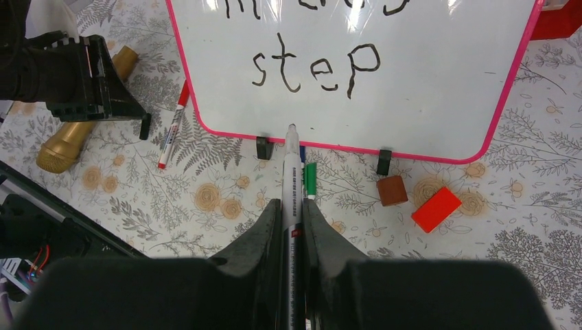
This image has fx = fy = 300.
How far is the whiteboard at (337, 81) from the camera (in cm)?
32.0
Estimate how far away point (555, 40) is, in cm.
34.3
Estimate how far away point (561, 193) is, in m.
0.31
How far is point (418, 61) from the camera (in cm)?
27.7
